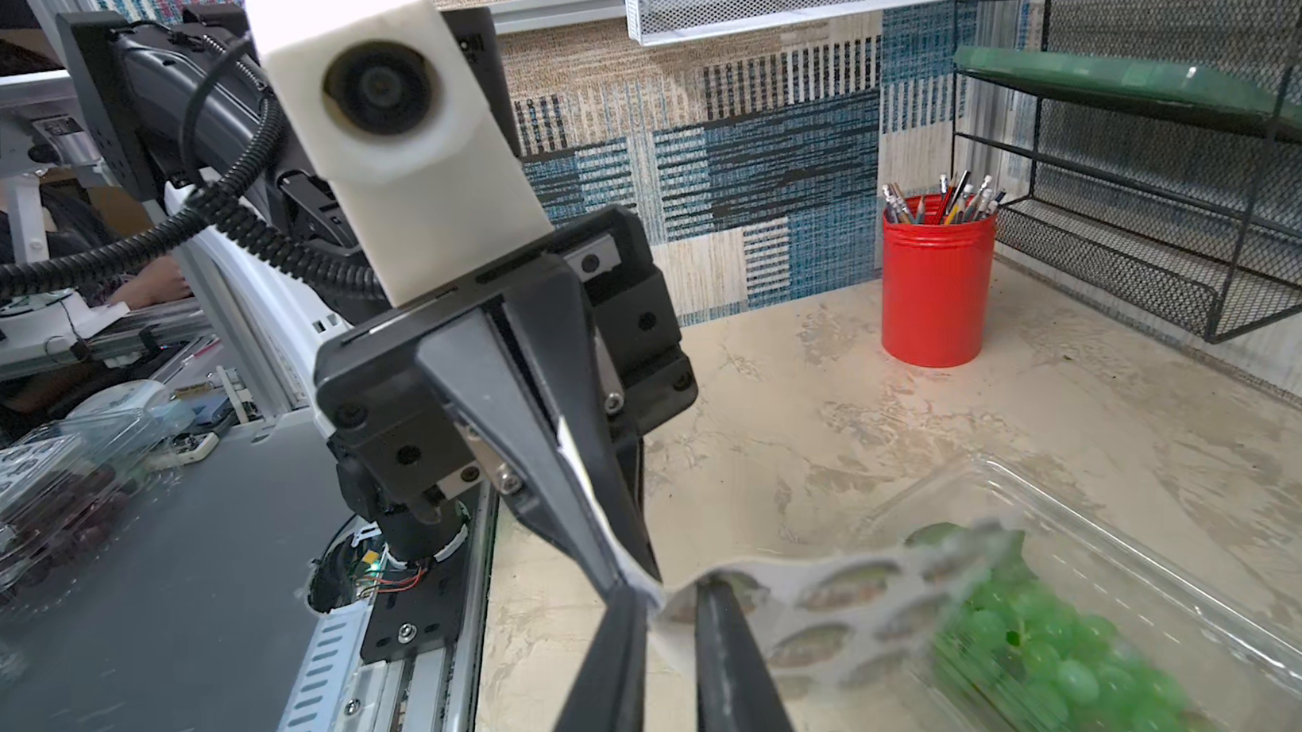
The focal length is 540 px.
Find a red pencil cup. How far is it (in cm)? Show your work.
Pixel: (937, 259)
Opposite edges: (938, 225), (938, 367)
Span in pixels = 367 - 225 = 142 px
True span ≈ 15.2 cm
Distance from the camera = focal length · true span / span in pixels = 540 · 15.2 / 142 = 57.8 cm
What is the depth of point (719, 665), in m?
0.075
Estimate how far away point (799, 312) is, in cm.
74.6
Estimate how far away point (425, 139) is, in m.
0.128
